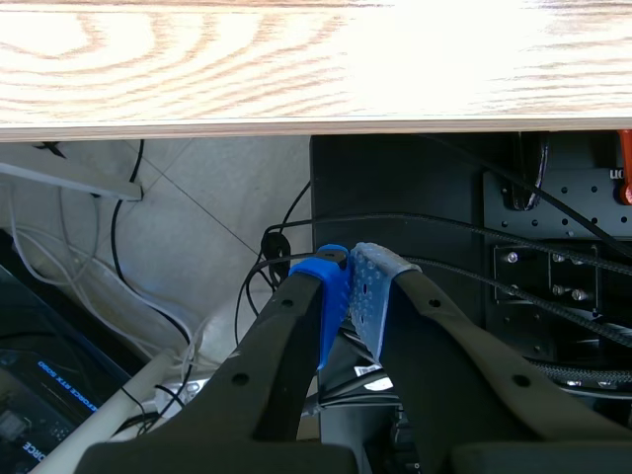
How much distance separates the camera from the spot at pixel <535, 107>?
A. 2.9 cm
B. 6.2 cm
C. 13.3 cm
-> C
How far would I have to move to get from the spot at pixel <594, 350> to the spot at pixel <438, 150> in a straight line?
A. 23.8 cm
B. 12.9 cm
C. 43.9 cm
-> A
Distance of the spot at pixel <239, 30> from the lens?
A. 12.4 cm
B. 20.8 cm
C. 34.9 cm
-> A
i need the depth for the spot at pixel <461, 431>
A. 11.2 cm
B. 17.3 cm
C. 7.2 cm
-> C
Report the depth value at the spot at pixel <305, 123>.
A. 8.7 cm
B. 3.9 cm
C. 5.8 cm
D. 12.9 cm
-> D
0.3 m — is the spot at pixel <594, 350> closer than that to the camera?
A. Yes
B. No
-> B
